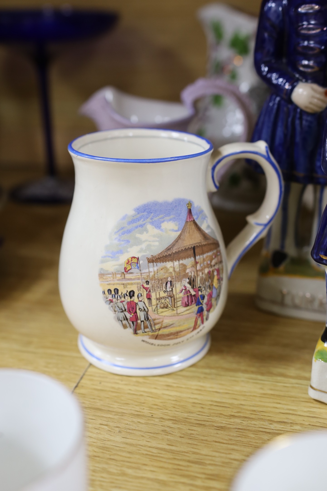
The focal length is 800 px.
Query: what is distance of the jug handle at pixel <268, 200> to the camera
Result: About 432 mm
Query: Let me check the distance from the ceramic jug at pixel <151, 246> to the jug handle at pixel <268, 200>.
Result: About 82 mm
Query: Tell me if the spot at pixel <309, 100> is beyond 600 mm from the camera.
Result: No
